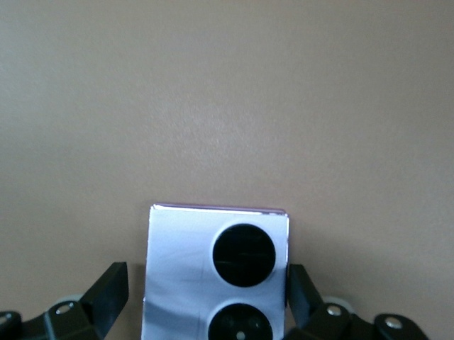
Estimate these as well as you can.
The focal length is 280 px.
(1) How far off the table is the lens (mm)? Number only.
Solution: 159
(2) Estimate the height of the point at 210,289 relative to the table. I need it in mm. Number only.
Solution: 17
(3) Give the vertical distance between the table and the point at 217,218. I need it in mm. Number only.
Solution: 16
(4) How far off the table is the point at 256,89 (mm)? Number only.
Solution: 0
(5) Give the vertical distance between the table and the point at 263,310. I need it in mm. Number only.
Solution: 16
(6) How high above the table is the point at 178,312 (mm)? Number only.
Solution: 17
